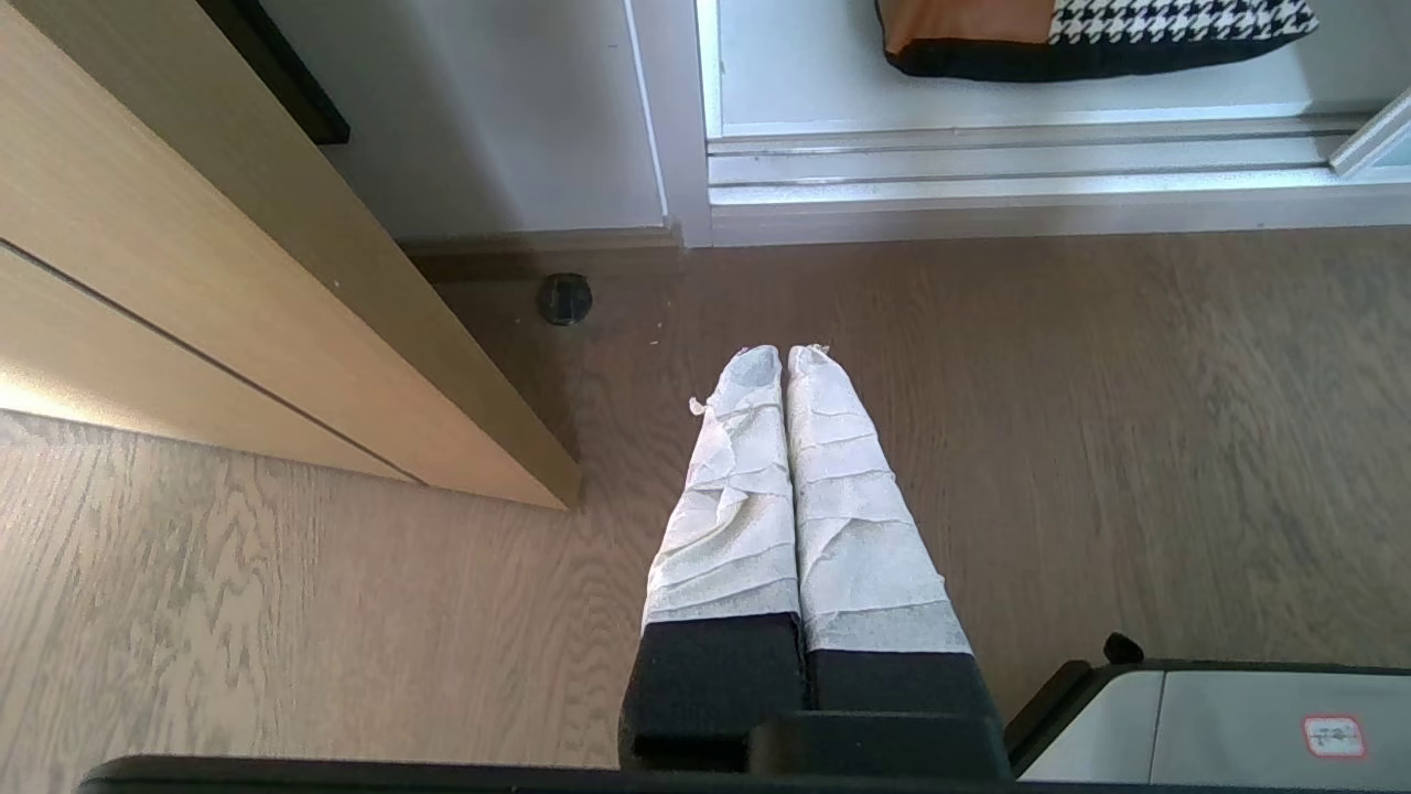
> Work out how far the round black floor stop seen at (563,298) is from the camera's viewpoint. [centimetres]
82 cm
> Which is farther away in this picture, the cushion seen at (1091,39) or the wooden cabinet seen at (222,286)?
the cushion
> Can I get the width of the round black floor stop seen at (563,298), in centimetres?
6 cm
